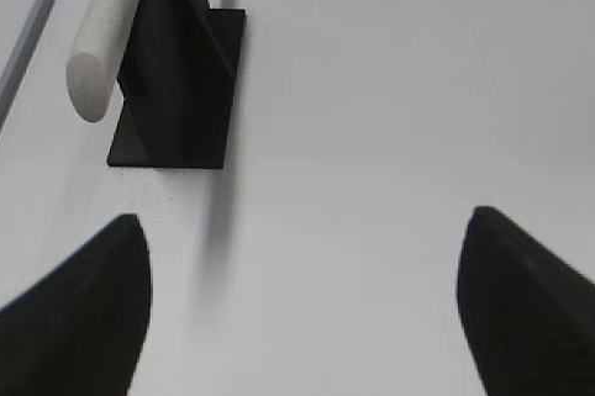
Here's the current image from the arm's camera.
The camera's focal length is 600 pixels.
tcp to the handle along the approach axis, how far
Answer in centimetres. 18.4
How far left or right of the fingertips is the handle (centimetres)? left 9.1
